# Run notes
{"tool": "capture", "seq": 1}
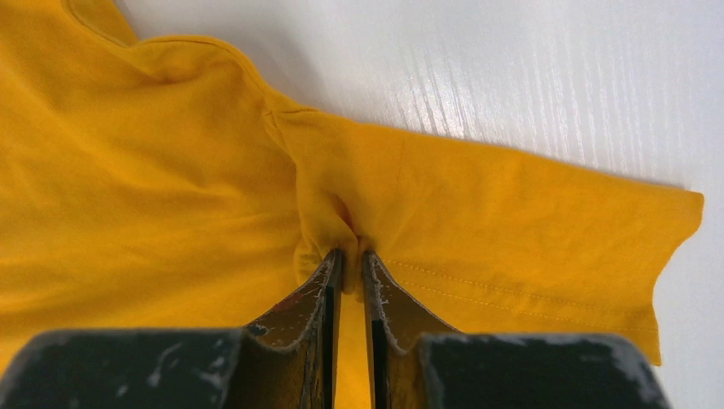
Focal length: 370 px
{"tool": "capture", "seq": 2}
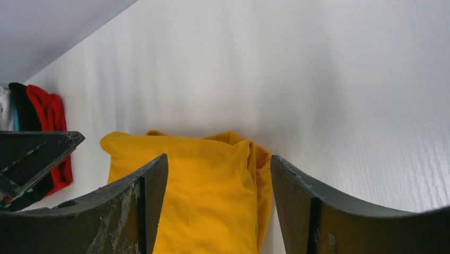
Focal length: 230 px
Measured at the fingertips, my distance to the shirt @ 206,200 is 4.1 inches.
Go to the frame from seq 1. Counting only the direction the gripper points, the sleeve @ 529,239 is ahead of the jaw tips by 0.3 inches.
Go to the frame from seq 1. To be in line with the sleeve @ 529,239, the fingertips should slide 2.9 inches to the right.
